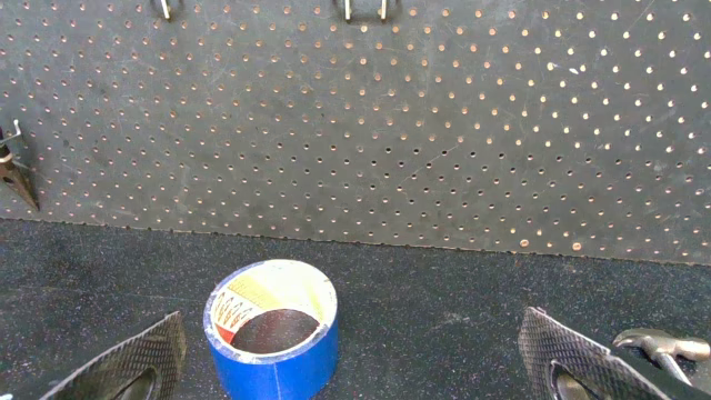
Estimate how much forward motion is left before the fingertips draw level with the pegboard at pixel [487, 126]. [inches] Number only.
9.5
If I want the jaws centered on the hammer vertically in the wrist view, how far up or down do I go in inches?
5.4 down
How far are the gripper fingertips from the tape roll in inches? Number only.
8.6
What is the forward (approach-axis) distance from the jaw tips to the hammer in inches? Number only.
4.4
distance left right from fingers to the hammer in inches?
8.6 to the right
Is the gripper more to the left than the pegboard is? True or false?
true
